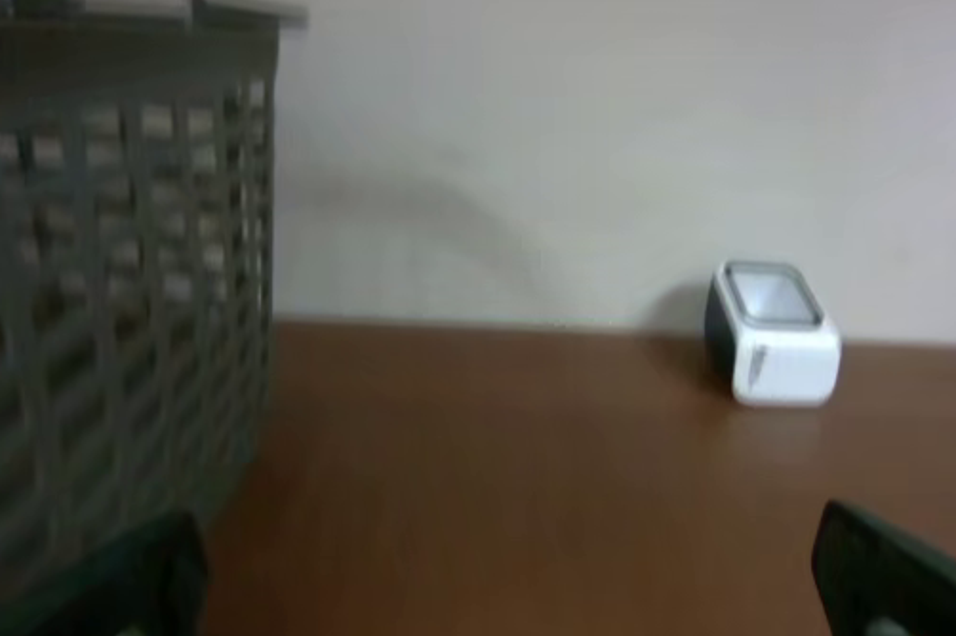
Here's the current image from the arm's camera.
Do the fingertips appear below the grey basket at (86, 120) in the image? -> Yes.
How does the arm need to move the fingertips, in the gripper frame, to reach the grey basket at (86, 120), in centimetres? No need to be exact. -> I'd say 13 cm to the left, 4 cm up and 13 cm forward.
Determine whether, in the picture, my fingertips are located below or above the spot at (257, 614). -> In the picture, the fingertips are above the spot at (257, 614).
